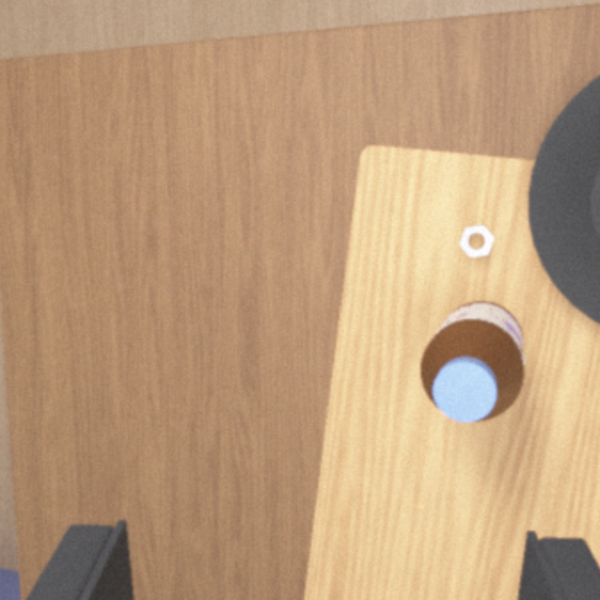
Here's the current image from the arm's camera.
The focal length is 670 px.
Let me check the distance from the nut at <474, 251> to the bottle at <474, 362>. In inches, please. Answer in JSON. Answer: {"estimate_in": 5.7}
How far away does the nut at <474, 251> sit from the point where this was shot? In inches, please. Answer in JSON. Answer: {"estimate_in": 17.7}
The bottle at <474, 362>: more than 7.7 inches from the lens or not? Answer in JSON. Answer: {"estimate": true}
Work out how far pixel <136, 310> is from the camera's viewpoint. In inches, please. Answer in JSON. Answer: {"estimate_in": 21.7}
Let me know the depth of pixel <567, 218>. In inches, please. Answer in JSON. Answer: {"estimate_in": 16.8}
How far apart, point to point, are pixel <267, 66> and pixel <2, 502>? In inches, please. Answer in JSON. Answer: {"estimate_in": 61.3}
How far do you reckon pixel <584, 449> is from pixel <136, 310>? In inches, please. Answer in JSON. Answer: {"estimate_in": 14.1}
